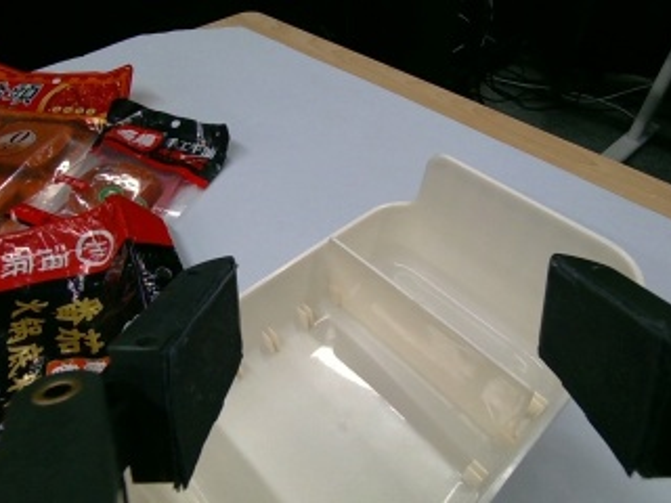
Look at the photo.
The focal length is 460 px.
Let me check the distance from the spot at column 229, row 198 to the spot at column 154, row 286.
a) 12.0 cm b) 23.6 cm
a
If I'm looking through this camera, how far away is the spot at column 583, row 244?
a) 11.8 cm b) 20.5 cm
b
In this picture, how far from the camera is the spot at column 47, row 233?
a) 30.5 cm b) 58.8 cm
a
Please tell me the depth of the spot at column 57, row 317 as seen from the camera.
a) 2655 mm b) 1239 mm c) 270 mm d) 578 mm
c
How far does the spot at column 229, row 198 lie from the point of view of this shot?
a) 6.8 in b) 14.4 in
b
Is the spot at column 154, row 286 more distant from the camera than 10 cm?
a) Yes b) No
a
